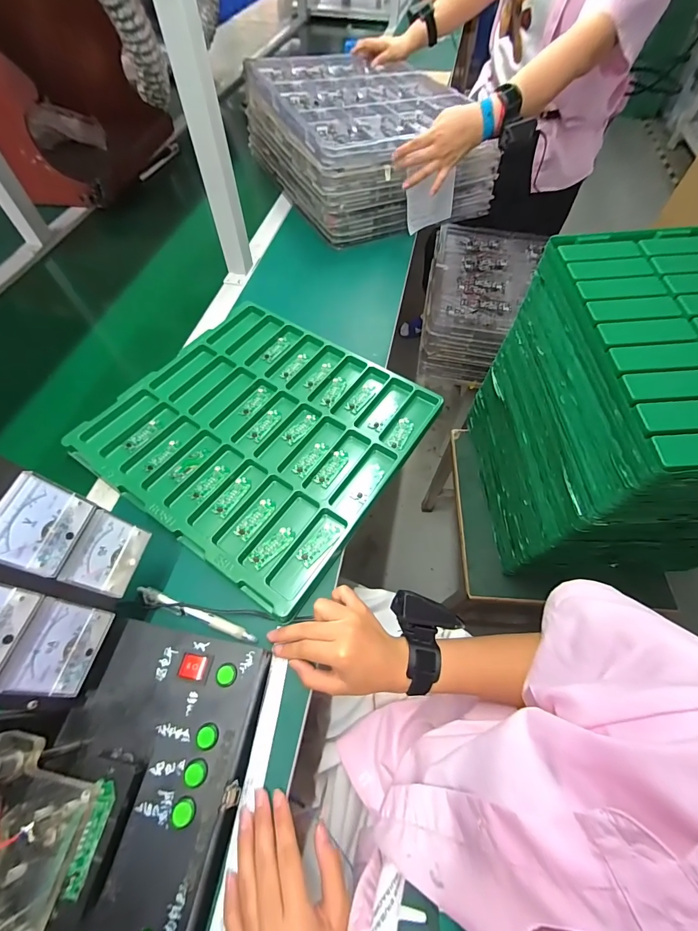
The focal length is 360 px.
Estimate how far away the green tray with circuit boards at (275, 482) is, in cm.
50.8
